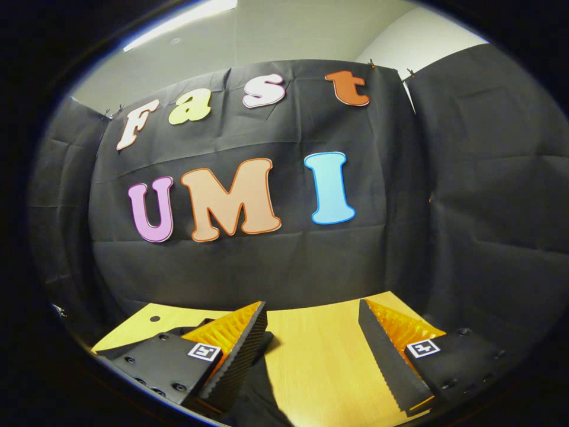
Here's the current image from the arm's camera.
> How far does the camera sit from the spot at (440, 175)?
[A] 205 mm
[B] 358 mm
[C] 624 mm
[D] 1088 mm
C
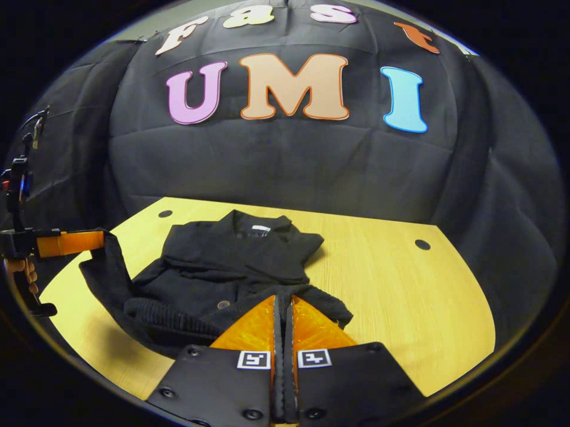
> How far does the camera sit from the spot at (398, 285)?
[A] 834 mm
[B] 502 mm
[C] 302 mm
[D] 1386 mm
C
